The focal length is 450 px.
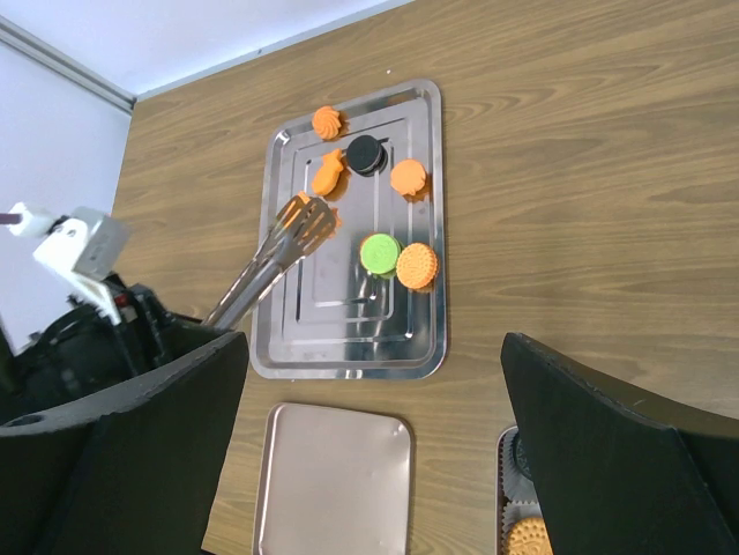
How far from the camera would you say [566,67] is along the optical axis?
0.462m

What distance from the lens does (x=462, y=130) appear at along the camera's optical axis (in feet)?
1.658

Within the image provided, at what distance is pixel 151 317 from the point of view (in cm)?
32.7

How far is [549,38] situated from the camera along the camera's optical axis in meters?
0.476

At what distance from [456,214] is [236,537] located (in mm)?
463

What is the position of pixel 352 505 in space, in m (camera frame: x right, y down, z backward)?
(-0.023, 0.239, -0.476)

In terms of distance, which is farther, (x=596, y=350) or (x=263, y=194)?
(x=263, y=194)

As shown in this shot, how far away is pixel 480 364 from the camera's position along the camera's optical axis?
44.2cm

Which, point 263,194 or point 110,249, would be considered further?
point 263,194

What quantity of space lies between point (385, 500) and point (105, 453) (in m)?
0.446

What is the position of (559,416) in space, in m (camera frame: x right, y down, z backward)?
(0.040, 0.030, -0.098)

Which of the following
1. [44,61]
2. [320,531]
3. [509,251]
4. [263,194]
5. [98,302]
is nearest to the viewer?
[98,302]

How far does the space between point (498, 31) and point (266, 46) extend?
37.9 centimetres

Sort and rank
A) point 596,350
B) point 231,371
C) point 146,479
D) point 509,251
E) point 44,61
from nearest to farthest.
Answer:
point 146,479, point 231,371, point 596,350, point 509,251, point 44,61

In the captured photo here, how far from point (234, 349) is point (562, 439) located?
84 millimetres

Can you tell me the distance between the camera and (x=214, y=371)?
0.346 ft

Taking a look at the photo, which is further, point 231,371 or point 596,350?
point 596,350

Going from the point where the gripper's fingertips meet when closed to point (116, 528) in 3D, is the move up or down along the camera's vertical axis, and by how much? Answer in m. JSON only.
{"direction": "down", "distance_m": 0.023}

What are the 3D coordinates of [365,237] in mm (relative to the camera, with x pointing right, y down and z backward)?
(-11, -50, -536)

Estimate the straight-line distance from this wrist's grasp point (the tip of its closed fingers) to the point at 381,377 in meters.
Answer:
0.342

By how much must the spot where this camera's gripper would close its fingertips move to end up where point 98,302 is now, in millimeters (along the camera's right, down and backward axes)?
(-186, -2, -153)

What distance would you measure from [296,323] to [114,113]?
66.1 cm

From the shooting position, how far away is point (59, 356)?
0.994ft

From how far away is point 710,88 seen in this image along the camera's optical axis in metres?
0.393

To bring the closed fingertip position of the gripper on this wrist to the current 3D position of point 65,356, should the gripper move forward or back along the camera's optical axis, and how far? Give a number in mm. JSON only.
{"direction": "forward", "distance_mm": 155}

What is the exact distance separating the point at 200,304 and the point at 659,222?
57.5 cm

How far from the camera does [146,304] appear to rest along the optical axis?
322 mm
